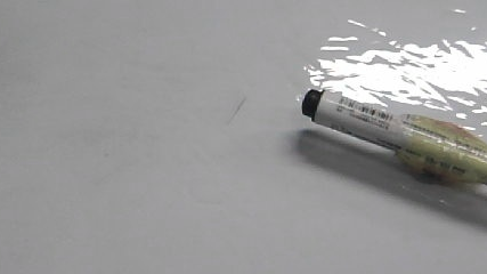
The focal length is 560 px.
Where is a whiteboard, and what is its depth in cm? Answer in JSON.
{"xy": [118, 178], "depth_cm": 26.8}
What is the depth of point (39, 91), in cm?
28.2
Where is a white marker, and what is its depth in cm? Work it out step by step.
Location: (437, 146)
Endpoints: (431, 177), (452, 125)
Span in pixels = √((452 − 431)² + (177 − 125)²) = 56 px
Real span ≈ 2.6 cm
Depth = focal length × real span / span in pixels = 560 × 2.6 / 56 = 26.0 cm
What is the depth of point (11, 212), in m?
0.261
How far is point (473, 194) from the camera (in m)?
0.271
